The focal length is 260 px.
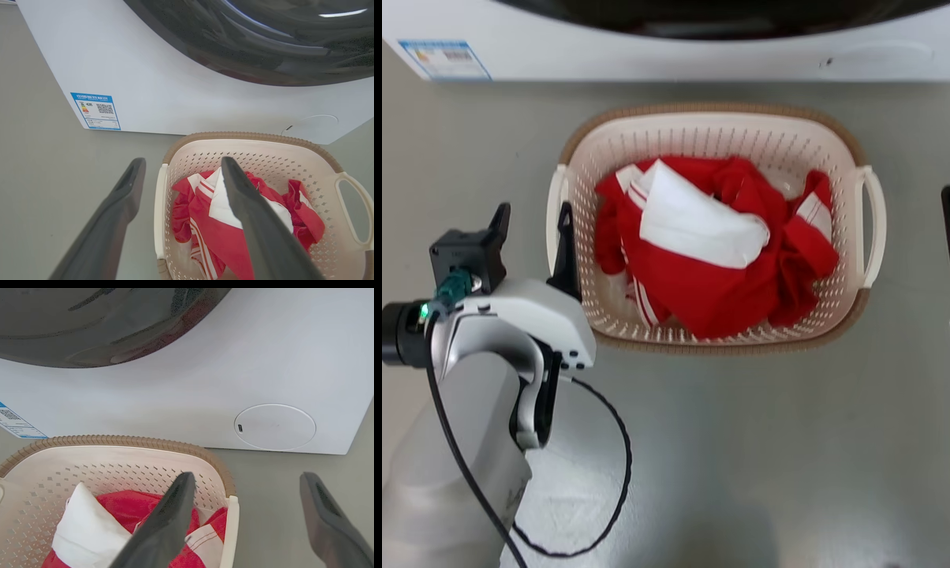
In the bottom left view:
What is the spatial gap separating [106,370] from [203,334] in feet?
0.447

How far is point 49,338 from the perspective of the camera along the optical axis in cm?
27.1

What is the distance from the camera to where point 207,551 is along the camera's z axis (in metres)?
0.272

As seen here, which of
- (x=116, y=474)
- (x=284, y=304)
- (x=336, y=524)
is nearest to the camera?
(x=336, y=524)

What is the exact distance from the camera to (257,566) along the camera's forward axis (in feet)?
1.077

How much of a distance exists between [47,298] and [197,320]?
0.444 ft

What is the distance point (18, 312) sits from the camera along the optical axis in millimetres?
264

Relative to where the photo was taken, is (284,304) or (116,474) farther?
(116,474)

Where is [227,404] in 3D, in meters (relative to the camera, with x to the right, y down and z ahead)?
(0.051, -0.030, 0.329)

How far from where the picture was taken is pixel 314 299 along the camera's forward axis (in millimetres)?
190

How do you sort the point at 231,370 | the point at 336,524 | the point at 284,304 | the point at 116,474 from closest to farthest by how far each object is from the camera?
the point at 336,524 → the point at 284,304 → the point at 231,370 → the point at 116,474

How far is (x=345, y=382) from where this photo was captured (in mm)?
250

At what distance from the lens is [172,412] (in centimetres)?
37.1

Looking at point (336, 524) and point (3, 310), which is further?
point (3, 310)

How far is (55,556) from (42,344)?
0.237 metres

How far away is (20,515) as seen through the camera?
35.3cm

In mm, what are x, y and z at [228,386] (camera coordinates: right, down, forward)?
(48, -48, 301)

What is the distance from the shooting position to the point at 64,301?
0.239m

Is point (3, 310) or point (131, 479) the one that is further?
point (131, 479)

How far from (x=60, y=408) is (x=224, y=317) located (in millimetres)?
312

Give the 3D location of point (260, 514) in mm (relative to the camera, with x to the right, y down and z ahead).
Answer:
(106, 128, 365)

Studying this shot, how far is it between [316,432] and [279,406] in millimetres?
81
